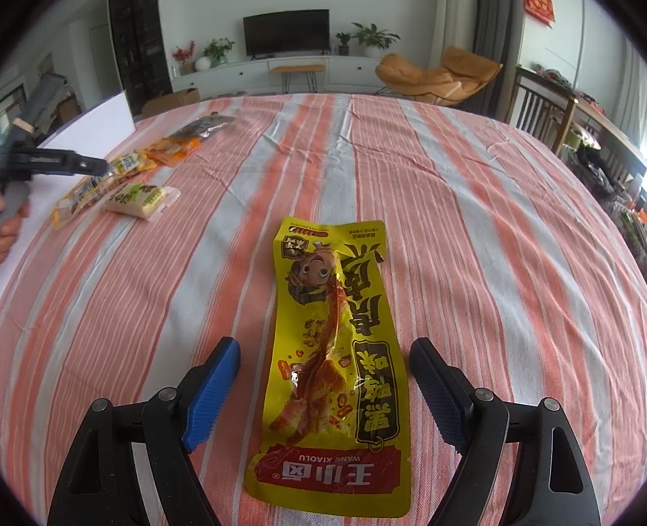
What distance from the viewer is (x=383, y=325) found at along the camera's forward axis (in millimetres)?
113

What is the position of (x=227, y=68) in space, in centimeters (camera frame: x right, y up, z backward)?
(-91.7, 188.5, -187.8)

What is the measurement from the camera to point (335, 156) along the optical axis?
0.23m

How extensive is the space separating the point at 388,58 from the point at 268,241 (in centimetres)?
190.7

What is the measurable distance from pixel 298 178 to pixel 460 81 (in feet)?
5.69

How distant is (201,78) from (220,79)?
231 mm

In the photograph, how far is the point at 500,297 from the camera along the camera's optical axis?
0.416ft

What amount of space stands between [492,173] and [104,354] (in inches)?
13.96

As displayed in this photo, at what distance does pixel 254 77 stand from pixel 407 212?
8.454ft

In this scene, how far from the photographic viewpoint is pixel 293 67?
1822 mm

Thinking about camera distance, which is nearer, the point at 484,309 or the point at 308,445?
the point at 308,445

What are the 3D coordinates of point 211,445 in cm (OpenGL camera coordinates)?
(-4.7, -7.5, -8.2)

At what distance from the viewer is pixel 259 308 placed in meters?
0.13

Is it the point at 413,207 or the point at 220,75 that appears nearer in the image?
the point at 413,207

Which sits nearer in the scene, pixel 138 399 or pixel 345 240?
pixel 138 399

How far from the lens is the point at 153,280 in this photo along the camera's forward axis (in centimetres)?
13.6

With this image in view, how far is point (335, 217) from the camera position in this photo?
0.17 meters

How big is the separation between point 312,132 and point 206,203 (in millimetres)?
149

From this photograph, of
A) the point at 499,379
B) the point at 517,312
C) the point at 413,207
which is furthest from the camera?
the point at 413,207

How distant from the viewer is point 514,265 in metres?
0.14

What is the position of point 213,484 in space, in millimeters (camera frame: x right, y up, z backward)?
(-45, -89, -70)

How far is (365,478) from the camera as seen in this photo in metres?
0.07

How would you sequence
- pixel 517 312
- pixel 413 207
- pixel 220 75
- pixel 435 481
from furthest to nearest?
pixel 220 75 → pixel 413 207 → pixel 517 312 → pixel 435 481
